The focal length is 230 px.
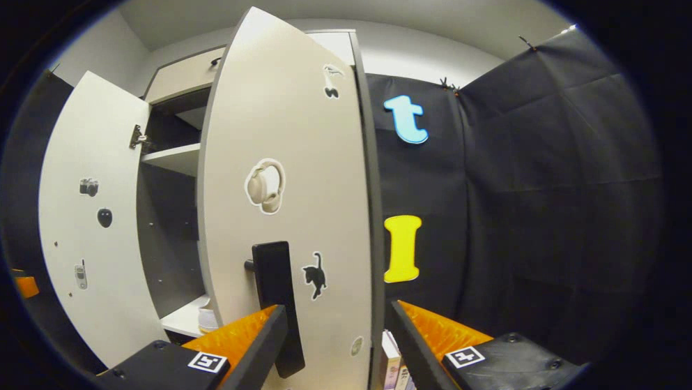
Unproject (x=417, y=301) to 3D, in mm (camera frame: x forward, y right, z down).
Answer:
(875, 335, 537)

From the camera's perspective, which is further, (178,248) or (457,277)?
(457,277)

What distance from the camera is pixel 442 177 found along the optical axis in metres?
0.96

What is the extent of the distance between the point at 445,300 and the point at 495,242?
392 millimetres

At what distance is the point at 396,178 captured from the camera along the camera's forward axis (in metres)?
0.92

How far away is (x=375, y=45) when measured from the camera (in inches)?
41.86

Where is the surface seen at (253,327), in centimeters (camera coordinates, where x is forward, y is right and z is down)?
(10.1, -5.3, 8.7)

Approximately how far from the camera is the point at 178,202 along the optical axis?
0.51m

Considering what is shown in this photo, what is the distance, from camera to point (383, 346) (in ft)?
1.46

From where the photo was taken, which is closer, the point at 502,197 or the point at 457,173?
the point at 502,197

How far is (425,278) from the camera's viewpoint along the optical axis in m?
0.89

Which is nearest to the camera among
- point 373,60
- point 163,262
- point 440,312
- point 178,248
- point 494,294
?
point 163,262

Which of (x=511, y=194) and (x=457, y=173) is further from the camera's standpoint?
(x=457, y=173)

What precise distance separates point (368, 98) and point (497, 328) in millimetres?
1069

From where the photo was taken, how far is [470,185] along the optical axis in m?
0.96

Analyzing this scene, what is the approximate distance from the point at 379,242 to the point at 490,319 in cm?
85.8

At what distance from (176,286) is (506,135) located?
4.324ft

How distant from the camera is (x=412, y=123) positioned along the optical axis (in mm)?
953

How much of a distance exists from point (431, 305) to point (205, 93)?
122.0 centimetres

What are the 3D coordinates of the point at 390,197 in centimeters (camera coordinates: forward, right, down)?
(90.7, 18.4, 0.9)

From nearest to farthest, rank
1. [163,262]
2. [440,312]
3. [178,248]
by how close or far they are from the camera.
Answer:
[163,262]
[178,248]
[440,312]

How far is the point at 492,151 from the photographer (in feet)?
2.75

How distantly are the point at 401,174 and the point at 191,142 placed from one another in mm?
808
